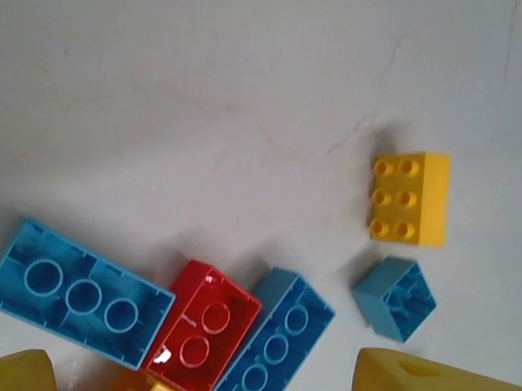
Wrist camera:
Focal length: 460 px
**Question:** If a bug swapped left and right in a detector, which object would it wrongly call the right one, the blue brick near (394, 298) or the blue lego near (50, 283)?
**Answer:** the blue lego

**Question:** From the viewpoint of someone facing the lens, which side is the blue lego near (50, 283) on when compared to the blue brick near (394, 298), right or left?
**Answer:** right

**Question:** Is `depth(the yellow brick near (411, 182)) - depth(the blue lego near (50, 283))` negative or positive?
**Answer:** positive

